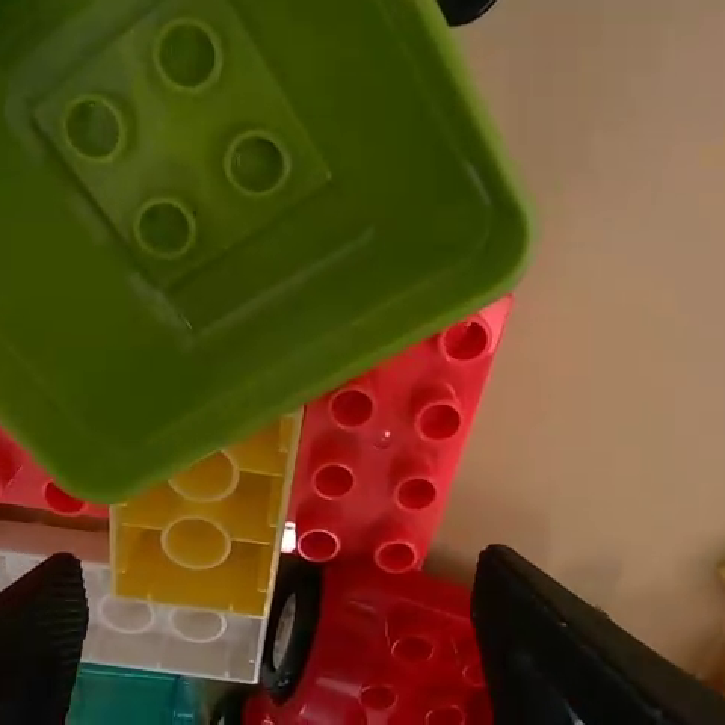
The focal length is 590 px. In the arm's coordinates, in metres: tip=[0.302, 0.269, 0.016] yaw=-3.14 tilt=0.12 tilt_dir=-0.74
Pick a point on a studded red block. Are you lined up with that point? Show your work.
Studded red block: at (382, 438)
Where the gripper would land: (287, 522)
Error right in the image: about 0.018 m
Error up in the image: about 0.012 m
Image right, in the arm's axes = (cos(yaw), sin(yaw)) = (cos(-3.14), sin(-3.14)) = (-1.000, -0.002)
Image up, in the arm's axes = (-sin(yaw), cos(yaw)) = (0.002, -1.000)
Move = error right * image right + error up * image up = 0.018 * (-1.000, -0.002) + 0.012 * (0.002, -1.000) = (-0.018, -0.012) m
Goal = tip + move = (0.302, 0.269) + (-0.018, -0.012) = (0.284, 0.257) m
Length of the move = sqrt((-0.018)^2 + (-0.012)^2) = 0.022 m
Lined up (within 0.02 m)? 0.022 >= 0.02, so no
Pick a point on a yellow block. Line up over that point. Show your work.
Yellow block: at (195, 542)
Where the gripper would land: (287, 522)
Error right in the image: about -0.018 m
Error up in the image: about -0.007 m
Image right, in the arm's axes = (cos(yaw), sin(yaw)) = (cos(-3.14), sin(-3.14)) = (-1.000, -0.002)
Image up, in the arm's axes = (-sin(yaw), cos(yaw)) = (0.002, -1.000)
Move = error right * image right + error up * image up = -0.018 * (-1.000, -0.002) + (-0.007) * (0.002, -1.000) = (0.018, 0.007) m
Goal = tip + move = (0.302, 0.269) + (0.018, 0.007) = (0.320, 0.276) m
Length of the move = sqrt(0.018^2 + 0.007^2) = 0.019 m
Already lined up (within 0.02 m)? 0.019 < 0.02, so yes
